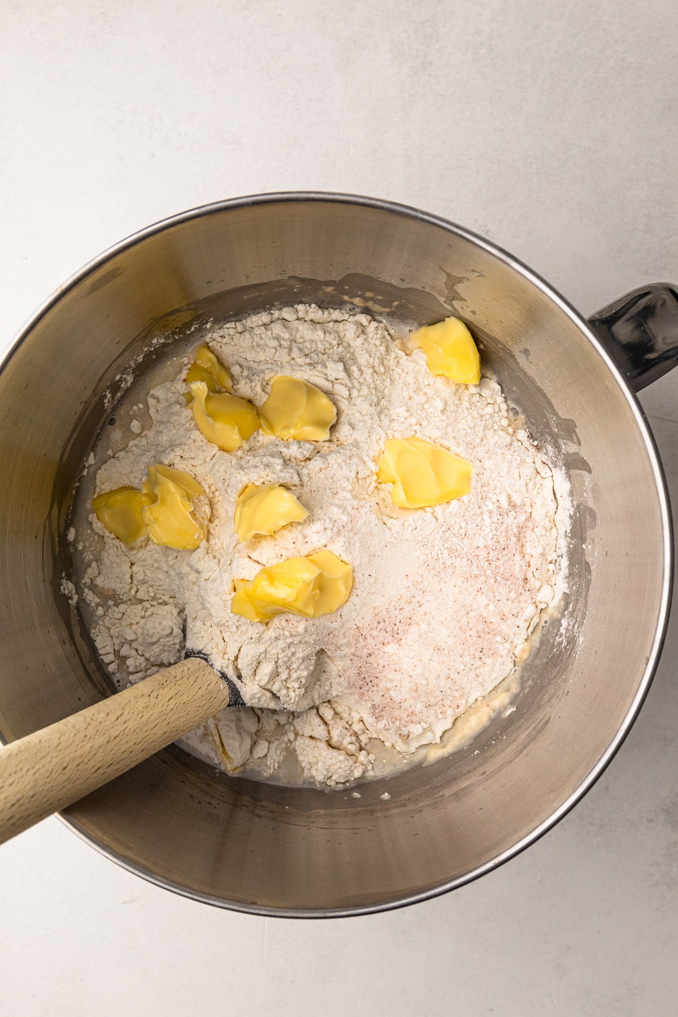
length (the softened butter chunk at <295, 588>) - 42 millimeters
grip width for the softened butter chunk at <295, 588> - 20 millimeters
